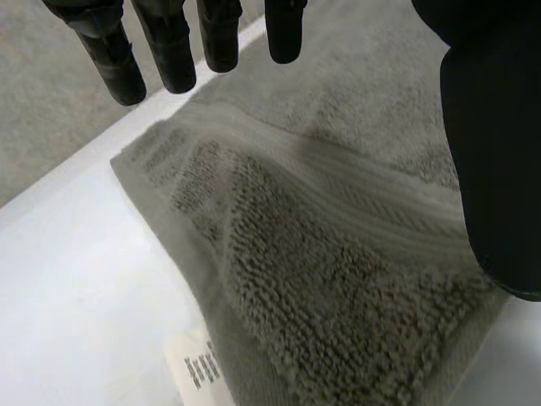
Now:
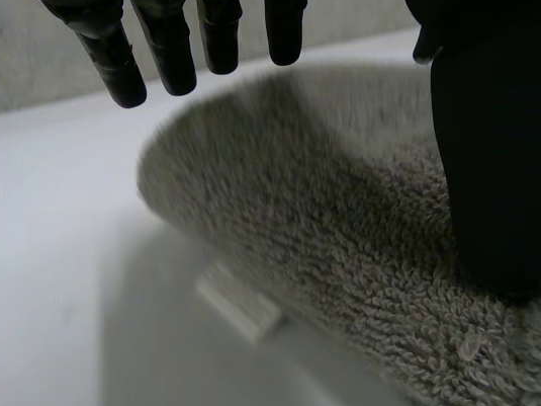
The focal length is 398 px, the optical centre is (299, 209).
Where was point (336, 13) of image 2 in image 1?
out of view
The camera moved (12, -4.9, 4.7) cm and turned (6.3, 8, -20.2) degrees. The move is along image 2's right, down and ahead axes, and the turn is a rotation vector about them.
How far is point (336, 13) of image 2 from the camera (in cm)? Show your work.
Match in image 1: out of view, so can't triangulate
Estimated depth ≈ 70.8 cm
